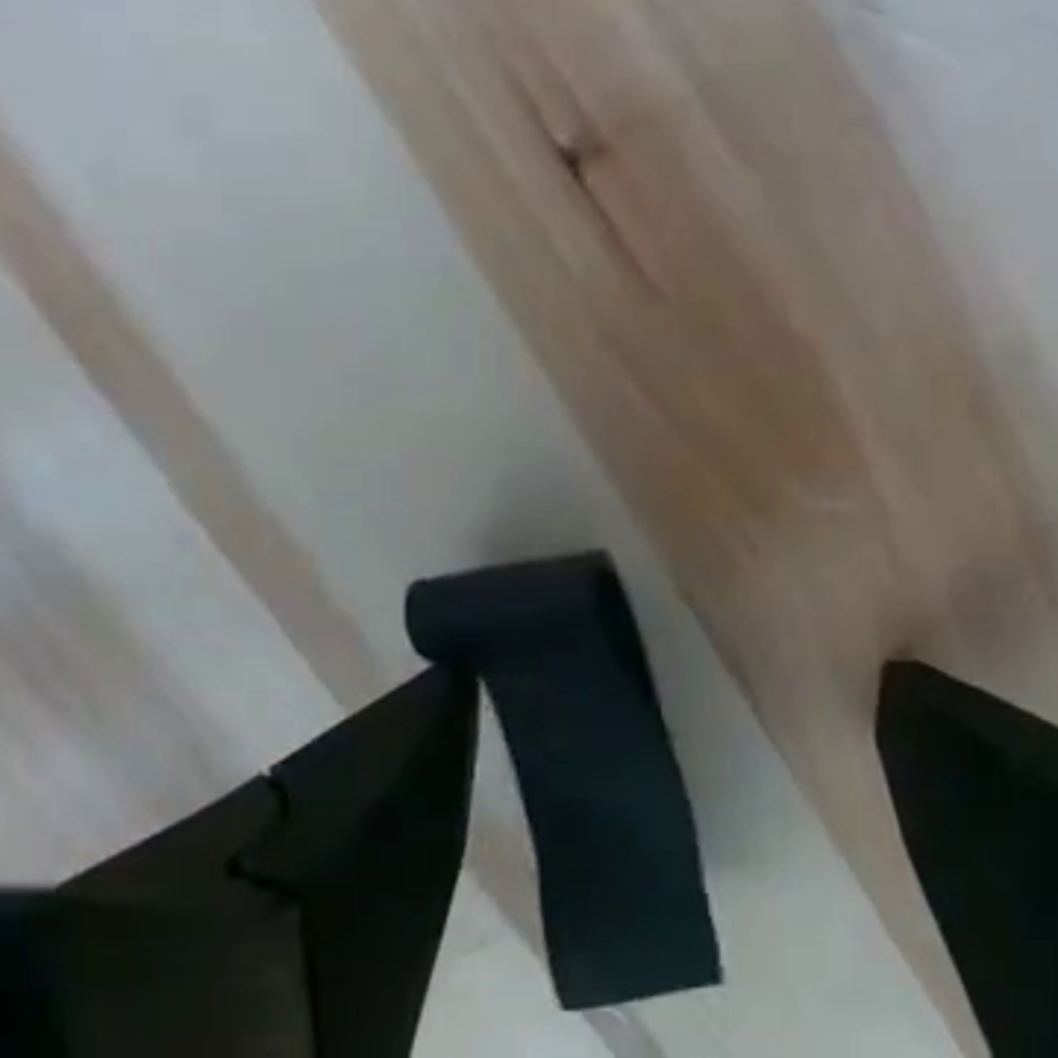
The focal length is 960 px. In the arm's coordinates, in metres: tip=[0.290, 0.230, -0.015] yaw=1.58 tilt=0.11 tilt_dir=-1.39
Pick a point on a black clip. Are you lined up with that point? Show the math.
Black clip: at (568, 771)
Spot straight below the gripper: (685, 696)
Offset right in the picture: about -0.012 m
Offset up in the picture: about -0.005 m
Picture right, in the arm's axes = (cos(yaw), sin(yaw)) = (cos(1.58), sin(1.58)) = (-0.009, 1.000)
Picture up, in the arm's axes = (-sin(yaw), cos(yaw)) = (-1.000, -0.009)
Move = offset right * picture right + offset up * picture up = -0.012 * (-0.009, 1.000) + (-0.005) * (-1.000, -0.009) = (0.005, -0.012) m
New position = tip + move = (0.290, 0.230) + (0.005, -0.012) = (0.295, 0.218) m
Length of the move = sqrt(0.005^2 + (-0.012)^2) = 0.013 m
Lined up (within 0.02 m)? 0.013 < 0.02, so yes
